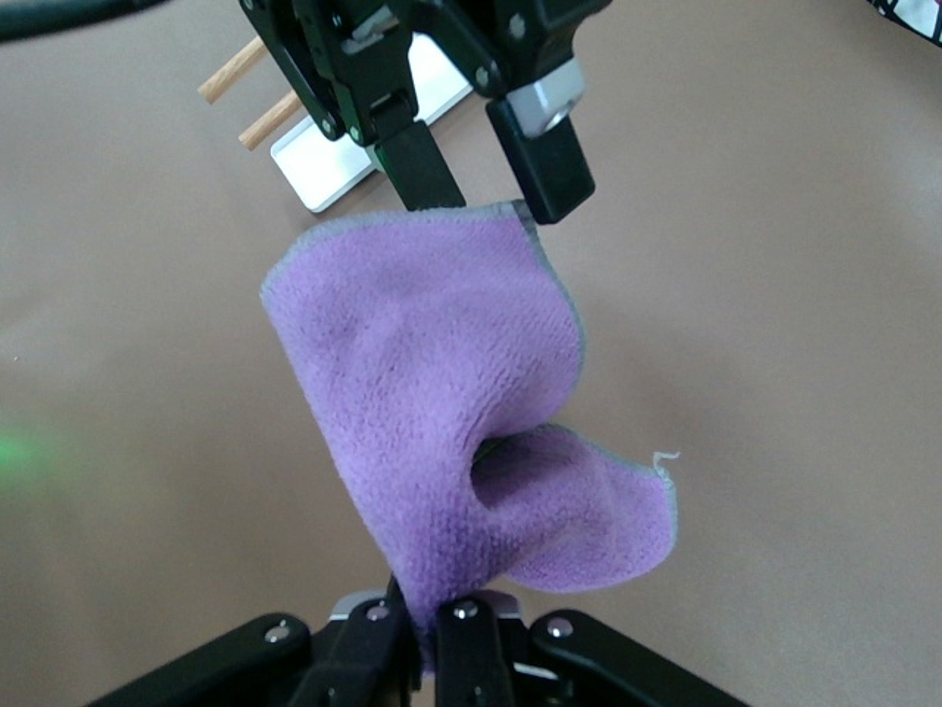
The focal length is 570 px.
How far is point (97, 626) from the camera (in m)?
0.501
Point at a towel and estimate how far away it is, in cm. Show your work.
Position in the image: (427, 324)
Opposite edges: (372, 215), (562, 591)
Span in the image = √((562 − 372)² + (591 − 215)²) = 421 px
Physical span ≈ 11.9 cm
Depth = focal length × physical span / span in the image = 570 × 11.9 / 421 = 16.1 cm
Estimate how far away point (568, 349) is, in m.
0.167
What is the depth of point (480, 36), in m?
0.162
